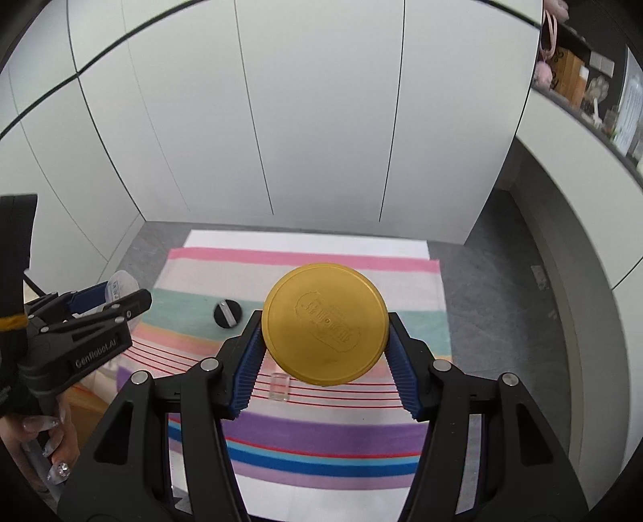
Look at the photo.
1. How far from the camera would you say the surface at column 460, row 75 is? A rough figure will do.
Approx. 49cm
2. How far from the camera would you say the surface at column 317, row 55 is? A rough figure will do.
Approx. 53cm
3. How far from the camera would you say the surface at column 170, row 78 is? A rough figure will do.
Approx. 58cm
